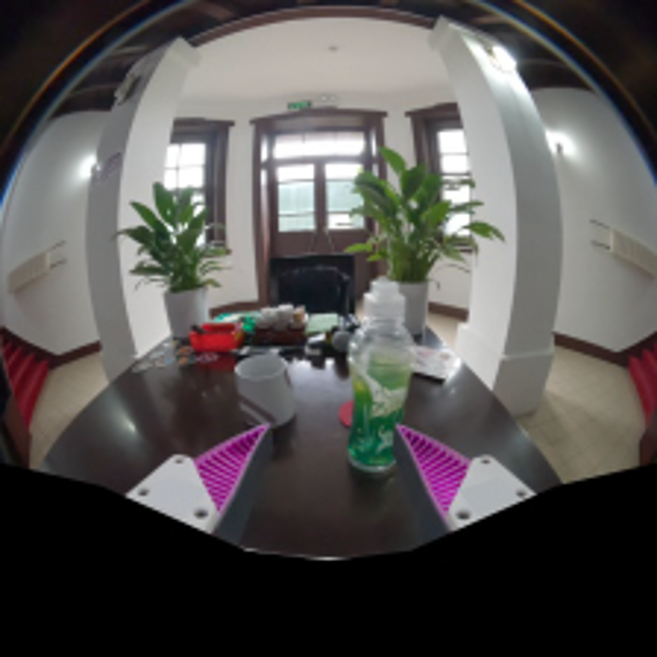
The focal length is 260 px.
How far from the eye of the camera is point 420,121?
2.319m

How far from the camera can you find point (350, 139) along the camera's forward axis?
2810 mm

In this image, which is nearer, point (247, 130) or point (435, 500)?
point (435, 500)

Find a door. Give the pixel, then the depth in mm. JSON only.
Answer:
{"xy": [312, 192], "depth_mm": 3130}

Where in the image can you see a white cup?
(268, 385)

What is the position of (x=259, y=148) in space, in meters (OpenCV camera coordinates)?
(-0.902, -2.287, 2.587)

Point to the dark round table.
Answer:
(294, 494)

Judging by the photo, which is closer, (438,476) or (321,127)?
(438,476)

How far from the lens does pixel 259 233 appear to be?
3.050 meters

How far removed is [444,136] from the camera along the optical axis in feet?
7.671

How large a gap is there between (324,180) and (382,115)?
1253 mm

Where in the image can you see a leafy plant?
(412, 236)

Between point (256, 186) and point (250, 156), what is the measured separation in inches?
17.49

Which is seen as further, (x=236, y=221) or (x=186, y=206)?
(x=236, y=221)

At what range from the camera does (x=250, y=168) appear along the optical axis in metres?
2.711

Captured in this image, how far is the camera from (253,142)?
255.1 cm

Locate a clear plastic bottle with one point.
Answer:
(379, 376)

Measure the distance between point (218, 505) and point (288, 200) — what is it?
3.610 metres

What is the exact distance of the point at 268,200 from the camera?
3.080 metres

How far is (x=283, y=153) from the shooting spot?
286.3cm

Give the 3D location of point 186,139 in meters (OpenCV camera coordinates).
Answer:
(-1.811, -2.363, 2.127)

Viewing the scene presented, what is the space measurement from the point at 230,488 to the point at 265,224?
11.244 ft
